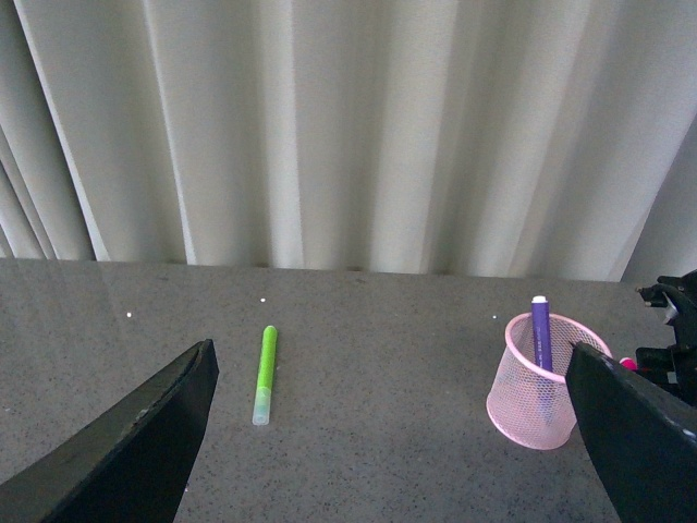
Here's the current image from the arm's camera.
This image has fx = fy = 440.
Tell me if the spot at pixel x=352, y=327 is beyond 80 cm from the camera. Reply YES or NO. NO.
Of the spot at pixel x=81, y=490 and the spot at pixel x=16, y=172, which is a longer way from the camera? spot at pixel x=16, y=172
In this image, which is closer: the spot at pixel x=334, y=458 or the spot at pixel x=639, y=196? spot at pixel x=334, y=458
